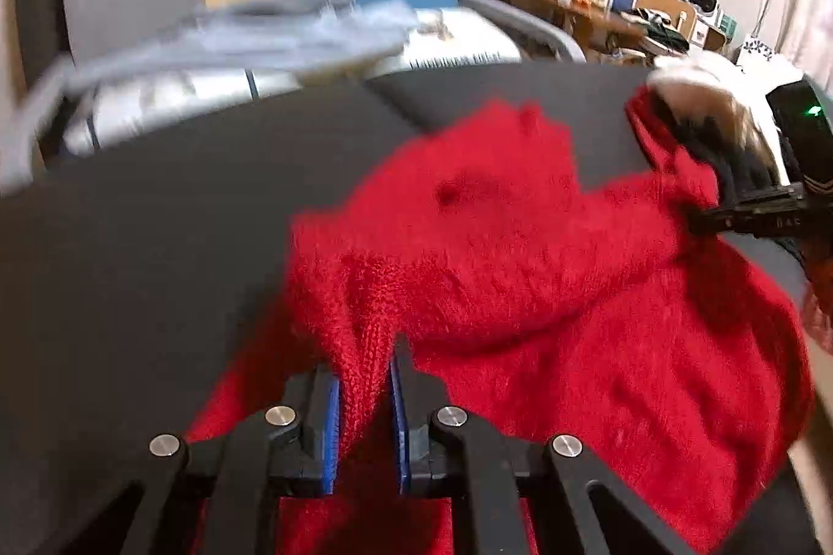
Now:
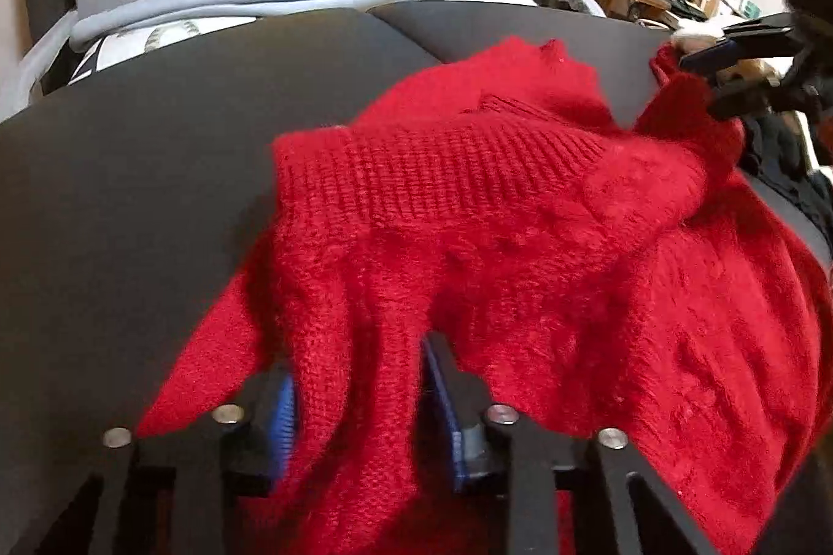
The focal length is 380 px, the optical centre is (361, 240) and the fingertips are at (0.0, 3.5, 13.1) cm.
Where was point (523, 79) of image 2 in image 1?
[501, 147]
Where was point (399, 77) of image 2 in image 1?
[385, 153]
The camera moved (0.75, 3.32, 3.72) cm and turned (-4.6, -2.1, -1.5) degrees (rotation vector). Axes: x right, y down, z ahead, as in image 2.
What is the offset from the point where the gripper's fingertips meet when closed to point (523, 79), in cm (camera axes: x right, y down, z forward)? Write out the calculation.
In image 1: (501, 147)
Lens distortion: too large to triangulate
Depth ≈ 24.9 cm
Right of the camera ≈ 12.2 cm
Down from the camera ≈ -12.1 cm
From the fingertips = (right, down, depth) − fingertips = (12.2, -12.1, 24.9) − (0.0, 3.5, 13.1) = (12.2, -15.6, 11.8) cm
Is that point where the fingertips would close? no
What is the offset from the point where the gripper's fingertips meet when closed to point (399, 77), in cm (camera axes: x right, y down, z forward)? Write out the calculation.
In image 1: (385, 153)
Lens distortion: too large to triangulate
Depth ≈ 28.0 cm
Right of the camera ≈ 3.0 cm
Down from the camera ≈ -12.9 cm
From the fingertips = (right, down, depth) − fingertips = (3.0, -12.9, 28.0) − (0.0, 3.5, 13.1) = (3.0, -16.4, 14.9) cm
Is that point where the fingertips would close? no
